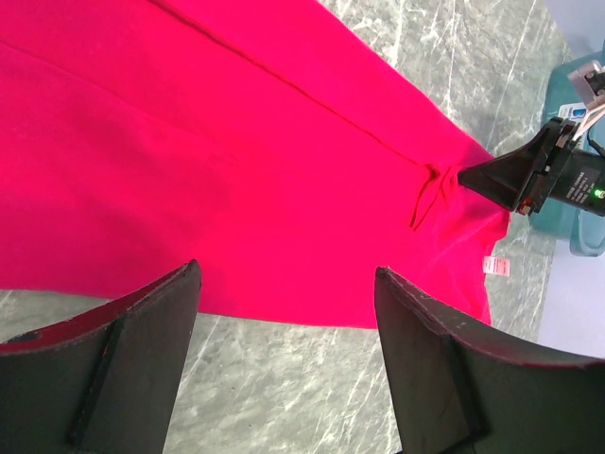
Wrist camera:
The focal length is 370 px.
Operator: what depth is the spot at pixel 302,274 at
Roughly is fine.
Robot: 33 cm
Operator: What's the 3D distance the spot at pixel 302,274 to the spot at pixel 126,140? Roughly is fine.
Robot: 18 cm
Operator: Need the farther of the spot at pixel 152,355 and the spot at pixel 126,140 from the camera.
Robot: the spot at pixel 126,140
